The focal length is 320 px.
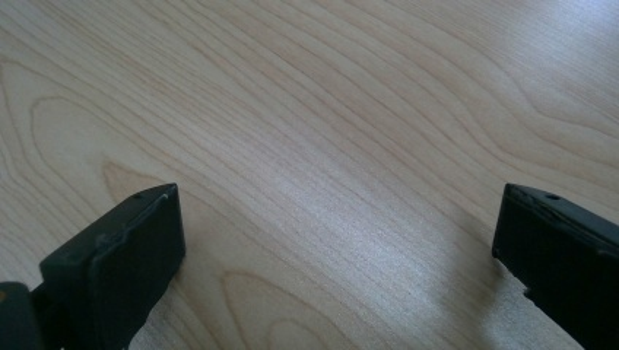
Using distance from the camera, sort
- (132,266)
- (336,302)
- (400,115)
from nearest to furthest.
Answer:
(132,266)
(336,302)
(400,115)

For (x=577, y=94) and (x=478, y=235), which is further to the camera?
(x=577, y=94)

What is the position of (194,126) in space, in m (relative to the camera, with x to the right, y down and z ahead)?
(-0.042, -0.018, 0.116)

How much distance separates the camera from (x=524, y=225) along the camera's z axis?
0.232ft

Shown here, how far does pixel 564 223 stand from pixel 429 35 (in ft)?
0.337

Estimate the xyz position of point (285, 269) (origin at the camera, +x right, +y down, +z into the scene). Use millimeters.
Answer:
(-7, 29, 96)

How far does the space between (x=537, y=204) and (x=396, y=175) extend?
1.82 inches

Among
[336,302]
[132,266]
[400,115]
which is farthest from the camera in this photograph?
[400,115]

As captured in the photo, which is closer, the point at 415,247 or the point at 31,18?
the point at 415,247

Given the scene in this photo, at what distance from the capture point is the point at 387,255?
9.8 centimetres

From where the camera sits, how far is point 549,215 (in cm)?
6.5

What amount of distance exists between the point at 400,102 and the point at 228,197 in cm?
7.3

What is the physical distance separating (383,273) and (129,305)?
6.7 centimetres

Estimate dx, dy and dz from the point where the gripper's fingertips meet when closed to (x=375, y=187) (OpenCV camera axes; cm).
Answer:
(1.4, -0.2, -0.5)

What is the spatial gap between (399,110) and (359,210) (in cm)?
4.4

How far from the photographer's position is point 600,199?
0.350 feet

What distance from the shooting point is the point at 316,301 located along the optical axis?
3.63 inches

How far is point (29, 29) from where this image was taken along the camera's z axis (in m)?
0.135

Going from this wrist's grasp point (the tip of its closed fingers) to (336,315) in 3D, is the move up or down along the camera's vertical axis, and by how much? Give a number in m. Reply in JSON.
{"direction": "down", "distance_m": 0.034}

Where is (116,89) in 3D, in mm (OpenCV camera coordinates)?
(-75, -33, 123)

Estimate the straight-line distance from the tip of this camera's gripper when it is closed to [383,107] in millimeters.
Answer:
39

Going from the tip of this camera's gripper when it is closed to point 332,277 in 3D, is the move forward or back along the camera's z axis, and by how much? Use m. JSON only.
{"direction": "back", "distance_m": 0.017}

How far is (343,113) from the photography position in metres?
0.119

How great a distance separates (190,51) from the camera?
0.131 metres

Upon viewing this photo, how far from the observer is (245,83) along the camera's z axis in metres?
0.124

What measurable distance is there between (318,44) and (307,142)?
4.8 cm

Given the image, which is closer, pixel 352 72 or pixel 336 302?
pixel 336 302
